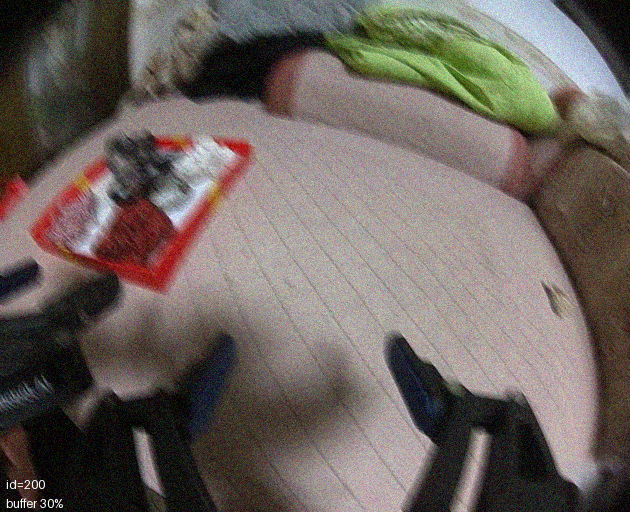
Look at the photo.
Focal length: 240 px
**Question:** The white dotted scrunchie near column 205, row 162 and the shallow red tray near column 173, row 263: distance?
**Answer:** Estimated: 6.0 inches.

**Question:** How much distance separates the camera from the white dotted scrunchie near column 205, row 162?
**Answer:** Roughly 10.4 inches.

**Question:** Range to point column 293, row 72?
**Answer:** Estimated at 18.8 inches.

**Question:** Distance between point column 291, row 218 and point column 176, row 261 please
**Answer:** Estimated: 5.3 inches.

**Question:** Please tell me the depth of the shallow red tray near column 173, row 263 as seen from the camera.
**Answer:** I'd estimate 7.5 inches.

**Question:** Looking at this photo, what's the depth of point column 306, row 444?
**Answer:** 5.2 inches from the camera.

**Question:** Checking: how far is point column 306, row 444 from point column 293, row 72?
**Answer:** Looks like 28.8 inches.

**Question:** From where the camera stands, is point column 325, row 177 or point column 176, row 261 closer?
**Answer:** Point column 176, row 261 is the nearer one.

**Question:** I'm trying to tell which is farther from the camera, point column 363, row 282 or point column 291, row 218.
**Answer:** That's point column 291, row 218.

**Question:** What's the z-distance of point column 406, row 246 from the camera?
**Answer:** 10.7 inches, roughly.

